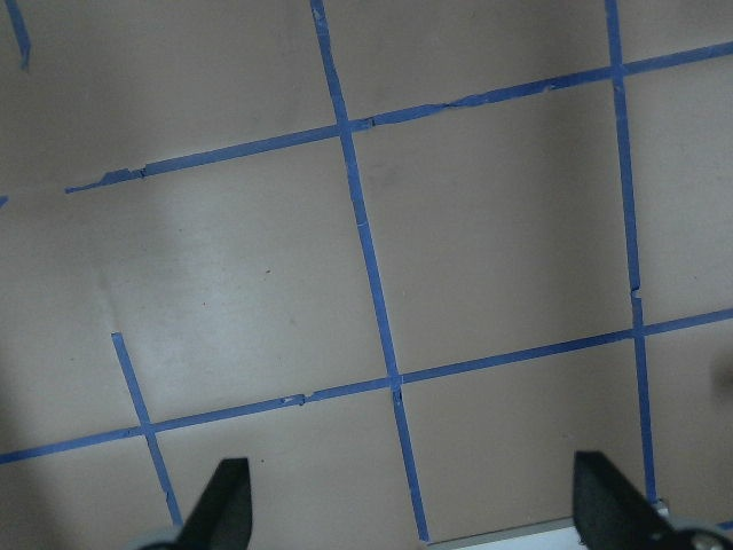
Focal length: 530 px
### how far away is the surface at (54, 132) from the surface at (72, 79)
Roughly is fine. Don't use digits.
Two inches

### Which has the lower depth value, the surface at (434, 46) or the surface at (665, 384)?
The surface at (434, 46)

### The surface at (5, 186) is less than 44 inches from camera, true? (yes/no)
Yes

### Are the camera and the surface at (653, 150) separated by more than 26 inches? (yes/no)
No

### What's the spatial distance between the surface at (434, 46) and the surface at (665, 384)? Roughly is fine. Don't use digits.
Fifteen inches

### Can you tell how far the surface at (54, 132) is from the camera? Roughly is fine. Don't use digits.
Eighteen inches

### How far off is the surface at (72, 79) from whoever took this picture? Roughly is fine. Don't use digits.
Eighteen inches

